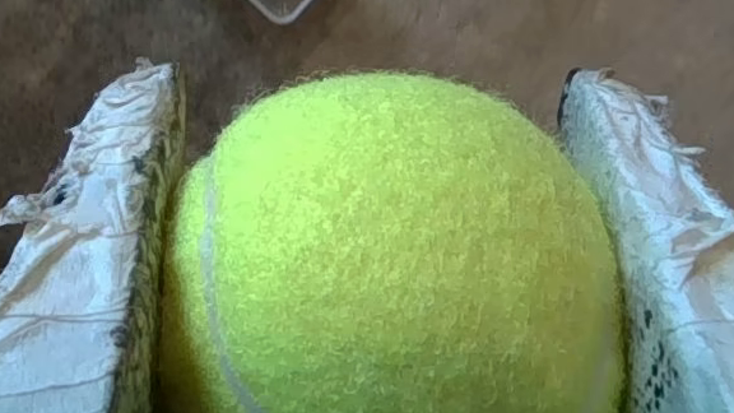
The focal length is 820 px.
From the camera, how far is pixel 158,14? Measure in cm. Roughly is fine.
57 centimetres

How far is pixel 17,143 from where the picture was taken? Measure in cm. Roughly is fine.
58 centimetres

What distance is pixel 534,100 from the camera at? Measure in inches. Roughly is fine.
24 inches

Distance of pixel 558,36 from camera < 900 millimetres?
Yes

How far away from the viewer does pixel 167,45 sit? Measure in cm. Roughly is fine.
57 centimetres

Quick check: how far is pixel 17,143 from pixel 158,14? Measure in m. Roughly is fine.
0.14 metres

